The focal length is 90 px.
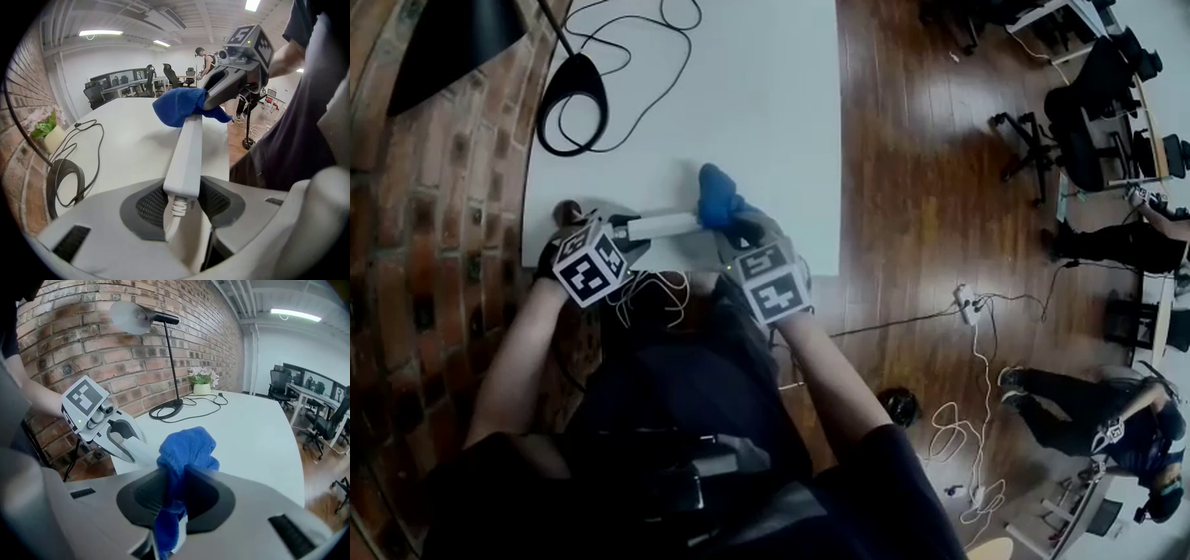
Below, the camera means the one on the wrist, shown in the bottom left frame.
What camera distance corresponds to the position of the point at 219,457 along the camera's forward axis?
0.181 m

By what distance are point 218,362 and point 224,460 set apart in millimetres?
1133

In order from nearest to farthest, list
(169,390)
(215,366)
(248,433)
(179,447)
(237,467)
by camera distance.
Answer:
(179,447), (237,467), (248,433), (169,390), (215,366)

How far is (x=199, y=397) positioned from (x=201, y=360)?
358 millimetres

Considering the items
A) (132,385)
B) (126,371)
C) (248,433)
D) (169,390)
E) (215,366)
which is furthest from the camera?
(215,366)

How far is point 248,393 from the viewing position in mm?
2654

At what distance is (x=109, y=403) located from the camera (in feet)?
0.531

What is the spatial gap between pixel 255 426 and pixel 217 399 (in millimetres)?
285

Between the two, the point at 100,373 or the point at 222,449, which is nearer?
the point at 222,449

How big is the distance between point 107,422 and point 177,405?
1.042 ft

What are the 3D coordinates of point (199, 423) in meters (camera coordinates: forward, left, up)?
(0.310, -0.085, -0.012)

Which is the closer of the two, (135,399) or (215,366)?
(135,399)

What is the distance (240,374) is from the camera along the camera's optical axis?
1984mm

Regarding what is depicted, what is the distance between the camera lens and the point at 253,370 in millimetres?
2184

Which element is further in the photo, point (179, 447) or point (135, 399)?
point (135, 399)

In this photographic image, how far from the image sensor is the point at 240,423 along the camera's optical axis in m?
0.270

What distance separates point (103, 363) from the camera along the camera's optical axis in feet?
0.837

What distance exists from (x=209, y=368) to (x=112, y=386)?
83.3 cm

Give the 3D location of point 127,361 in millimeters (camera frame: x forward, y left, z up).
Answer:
(315, 203, 247)

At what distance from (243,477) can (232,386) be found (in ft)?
6.323

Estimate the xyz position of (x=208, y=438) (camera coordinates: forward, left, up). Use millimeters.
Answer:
(116, -45, -26)

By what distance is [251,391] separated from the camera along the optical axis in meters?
2.528

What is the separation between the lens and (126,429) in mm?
215
